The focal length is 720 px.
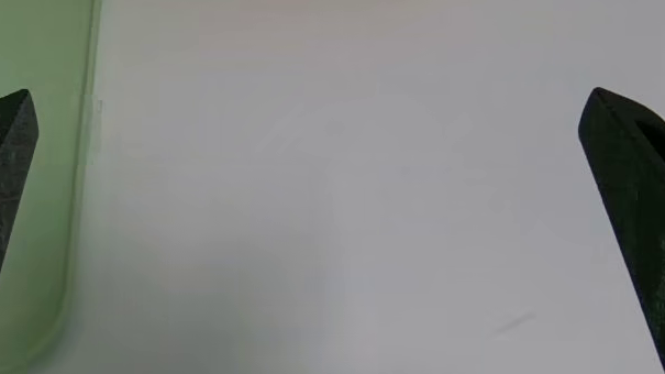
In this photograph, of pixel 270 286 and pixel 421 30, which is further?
pixel 421 30

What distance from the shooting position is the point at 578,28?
1.338 ft

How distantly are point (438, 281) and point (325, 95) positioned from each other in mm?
110

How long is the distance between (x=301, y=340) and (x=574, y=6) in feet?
0.802

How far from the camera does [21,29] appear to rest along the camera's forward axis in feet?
1.220

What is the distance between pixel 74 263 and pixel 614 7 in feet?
1.061

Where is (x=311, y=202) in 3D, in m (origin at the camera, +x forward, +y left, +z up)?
(0.349, 0.011, -0.007)

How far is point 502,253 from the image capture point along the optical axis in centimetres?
34.8

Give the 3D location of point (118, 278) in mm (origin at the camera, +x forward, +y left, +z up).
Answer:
(324, 100, -43)

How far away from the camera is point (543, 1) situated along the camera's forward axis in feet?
1.356

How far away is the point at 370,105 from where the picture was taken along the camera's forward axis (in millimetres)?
375

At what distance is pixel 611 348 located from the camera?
13.19 inches

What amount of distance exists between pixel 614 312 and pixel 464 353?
0.238 ft

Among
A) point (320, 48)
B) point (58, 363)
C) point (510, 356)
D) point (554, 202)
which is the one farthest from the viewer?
point (320, 48)

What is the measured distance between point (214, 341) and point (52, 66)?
0.171m

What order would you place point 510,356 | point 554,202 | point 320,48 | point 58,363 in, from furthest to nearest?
point 320,48 > point 554,202 > point 510,356 > point 58,363

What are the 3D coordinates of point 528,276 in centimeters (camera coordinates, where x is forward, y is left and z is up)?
(34.5, -8.8, -4.1)

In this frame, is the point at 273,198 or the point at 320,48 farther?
the point at 320,48

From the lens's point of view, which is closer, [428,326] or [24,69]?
[428,326]

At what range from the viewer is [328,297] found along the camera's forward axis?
33.1cm

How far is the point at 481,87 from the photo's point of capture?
38.6cm

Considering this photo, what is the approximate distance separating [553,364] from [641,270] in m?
0.236

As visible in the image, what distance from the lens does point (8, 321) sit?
0.309 meters
